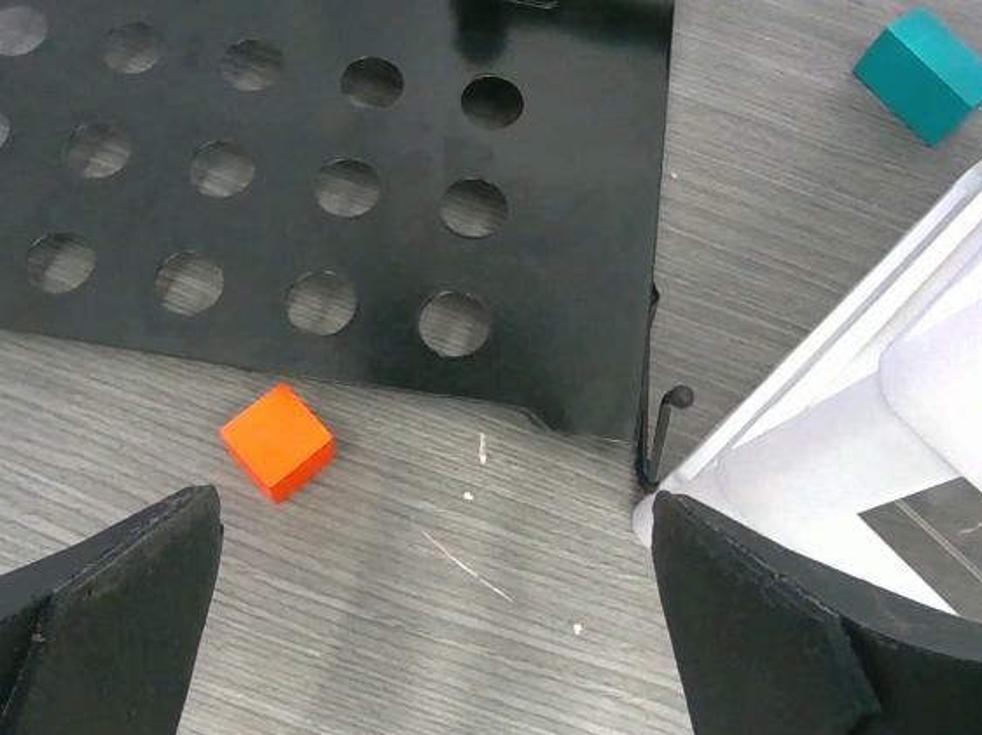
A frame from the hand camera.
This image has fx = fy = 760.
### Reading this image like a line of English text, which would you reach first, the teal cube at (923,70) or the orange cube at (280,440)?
The orange cube

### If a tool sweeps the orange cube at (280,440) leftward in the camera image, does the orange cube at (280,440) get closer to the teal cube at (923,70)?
No

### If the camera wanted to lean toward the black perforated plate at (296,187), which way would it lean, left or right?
Left

